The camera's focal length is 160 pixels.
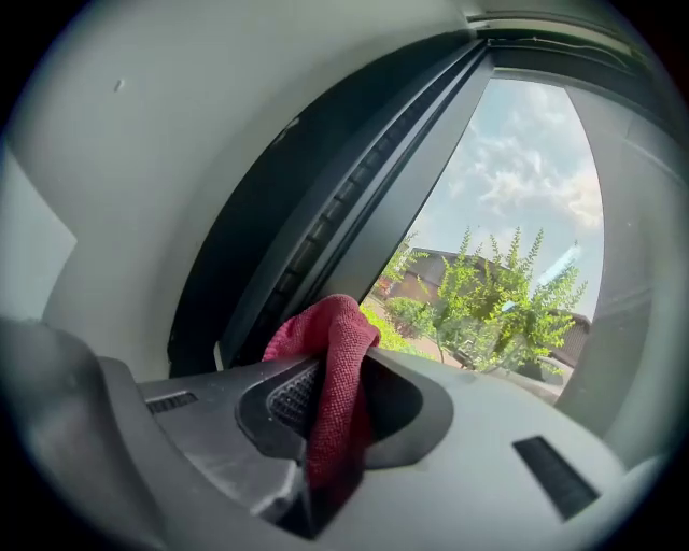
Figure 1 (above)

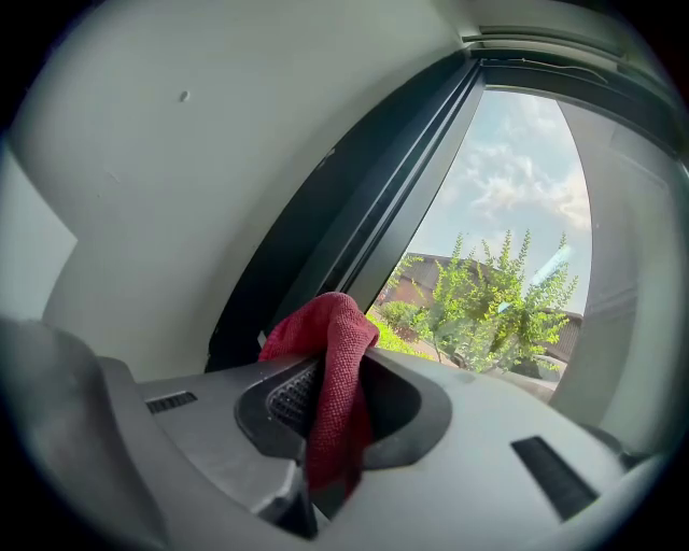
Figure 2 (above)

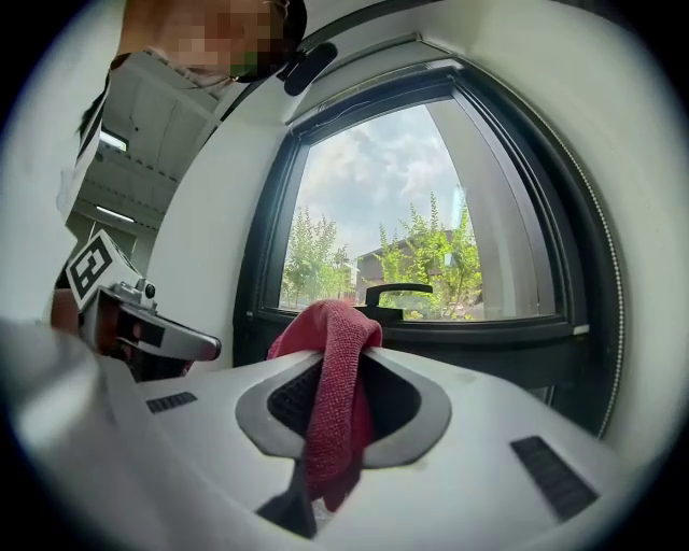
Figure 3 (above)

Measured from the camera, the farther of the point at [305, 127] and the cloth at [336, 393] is the point at [305, 127].
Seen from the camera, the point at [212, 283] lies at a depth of 34.8 centimeters.
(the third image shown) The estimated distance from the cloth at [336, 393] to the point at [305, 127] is 85.7 centimeters.
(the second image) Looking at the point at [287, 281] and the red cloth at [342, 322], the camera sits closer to the red cloth at [342, 322].
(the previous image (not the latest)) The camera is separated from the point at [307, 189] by 12.1 centimeters.
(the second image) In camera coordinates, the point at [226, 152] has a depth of 7.4 centimeters.
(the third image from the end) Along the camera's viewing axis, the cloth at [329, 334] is 9.3 centimeters out.
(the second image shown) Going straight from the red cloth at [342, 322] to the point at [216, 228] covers 10.4 centimeters.
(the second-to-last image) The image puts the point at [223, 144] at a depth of 7.1 centimeters.
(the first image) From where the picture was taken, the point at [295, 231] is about 8.5 centimeters away.
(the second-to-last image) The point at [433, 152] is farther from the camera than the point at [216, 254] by 5.1 centimeters.
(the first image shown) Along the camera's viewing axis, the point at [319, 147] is 9.5 centimeters out.
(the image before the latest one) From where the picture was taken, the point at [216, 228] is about 9.0 centimeters away.
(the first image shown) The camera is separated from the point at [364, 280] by 13.6 centimeters.
